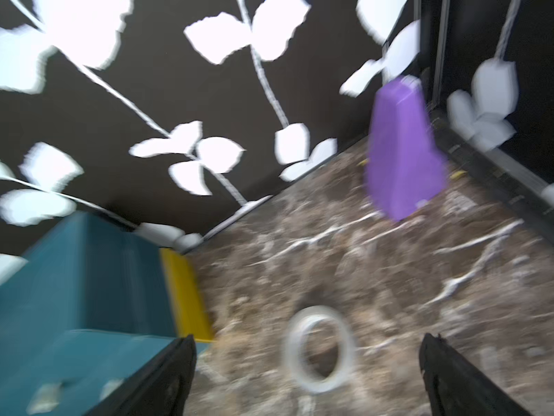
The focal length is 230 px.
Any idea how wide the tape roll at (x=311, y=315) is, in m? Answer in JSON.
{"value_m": 0.101}
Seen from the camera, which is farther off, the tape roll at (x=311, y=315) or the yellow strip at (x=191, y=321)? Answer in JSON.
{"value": "yellow strip"}
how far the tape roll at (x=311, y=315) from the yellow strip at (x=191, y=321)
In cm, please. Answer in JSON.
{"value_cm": 22.8}
